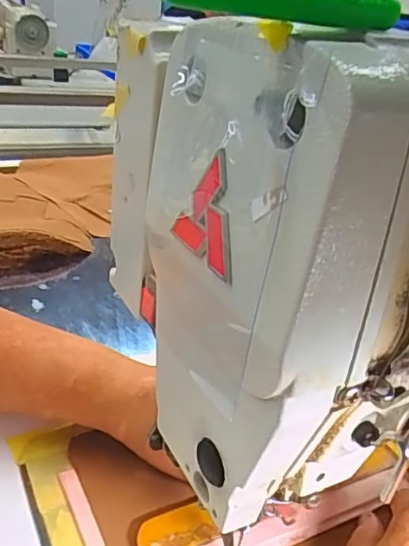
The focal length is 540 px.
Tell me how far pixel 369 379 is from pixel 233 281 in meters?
0.054

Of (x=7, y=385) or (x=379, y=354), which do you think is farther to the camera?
(x=7, y=385)

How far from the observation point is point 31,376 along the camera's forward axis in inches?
12.03

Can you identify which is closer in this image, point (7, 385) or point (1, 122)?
point (7, 385)

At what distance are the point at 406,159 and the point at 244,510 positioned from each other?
0.142 metres

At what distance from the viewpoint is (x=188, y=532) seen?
28.6cm

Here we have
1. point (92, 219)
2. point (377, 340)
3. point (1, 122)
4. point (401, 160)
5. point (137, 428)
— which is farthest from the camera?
point (1, 122)

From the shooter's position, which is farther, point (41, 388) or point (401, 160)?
point (41, 388)

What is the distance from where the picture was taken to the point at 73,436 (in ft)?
1.119

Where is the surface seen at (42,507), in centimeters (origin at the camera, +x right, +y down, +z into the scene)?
(-9.1, 13.2, 29.3)

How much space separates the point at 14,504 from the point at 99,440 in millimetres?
64

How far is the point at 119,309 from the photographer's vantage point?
48.7 cm

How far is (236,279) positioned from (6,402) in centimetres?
21.8

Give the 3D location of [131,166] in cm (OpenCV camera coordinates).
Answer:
(-3.2, -4.5, 23.0)

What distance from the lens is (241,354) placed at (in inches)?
6.37

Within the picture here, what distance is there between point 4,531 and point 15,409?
0.221ft

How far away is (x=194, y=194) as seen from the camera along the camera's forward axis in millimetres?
172

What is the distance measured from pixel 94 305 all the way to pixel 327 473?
1.037ft

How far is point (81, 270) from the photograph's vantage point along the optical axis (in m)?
0.544

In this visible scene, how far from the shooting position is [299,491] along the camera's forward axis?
8.43 inches

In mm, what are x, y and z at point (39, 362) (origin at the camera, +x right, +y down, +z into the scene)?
(-96, 52, 307)

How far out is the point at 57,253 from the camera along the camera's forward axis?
54.7 cm

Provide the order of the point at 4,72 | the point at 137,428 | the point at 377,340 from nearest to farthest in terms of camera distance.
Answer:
the point at 377,340, the point at 137,428, the point at 4,72
